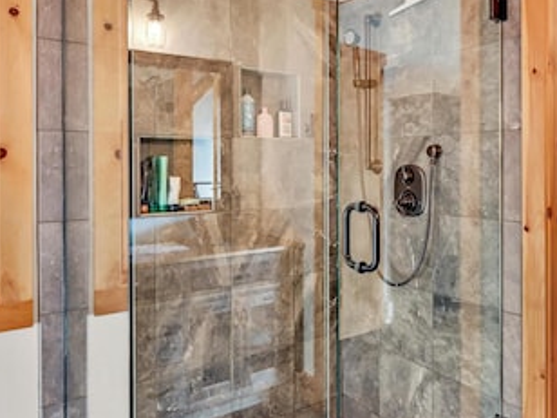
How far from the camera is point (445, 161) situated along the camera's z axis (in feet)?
6.38

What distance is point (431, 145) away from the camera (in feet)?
6.61

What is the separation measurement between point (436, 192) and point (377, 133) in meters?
0.37

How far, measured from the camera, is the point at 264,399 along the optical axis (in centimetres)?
232

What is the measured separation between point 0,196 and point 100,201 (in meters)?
0.33

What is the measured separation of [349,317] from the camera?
7.24ft

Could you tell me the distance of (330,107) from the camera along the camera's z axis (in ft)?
7.35

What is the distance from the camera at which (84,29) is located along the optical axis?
1.79 metres

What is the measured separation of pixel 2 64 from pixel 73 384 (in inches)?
45.1

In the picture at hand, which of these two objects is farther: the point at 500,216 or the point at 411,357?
the point at 411,357

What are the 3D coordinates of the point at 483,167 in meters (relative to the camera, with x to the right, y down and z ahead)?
(0.77, -0.16, 1.76)

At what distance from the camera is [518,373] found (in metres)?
1.67

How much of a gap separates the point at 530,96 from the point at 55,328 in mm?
1842

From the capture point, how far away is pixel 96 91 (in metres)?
1.72

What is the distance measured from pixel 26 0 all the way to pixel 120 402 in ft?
4.55

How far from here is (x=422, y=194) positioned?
2.07m

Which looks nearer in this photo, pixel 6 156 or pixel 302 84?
pixel 6 156

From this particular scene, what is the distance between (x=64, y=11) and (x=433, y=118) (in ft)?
4.82

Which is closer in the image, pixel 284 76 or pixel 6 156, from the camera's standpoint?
pixel 6 156

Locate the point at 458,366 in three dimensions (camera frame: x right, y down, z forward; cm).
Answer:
(72, 62, 193)

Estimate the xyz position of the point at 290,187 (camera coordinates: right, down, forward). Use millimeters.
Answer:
(68, -110, 2353)
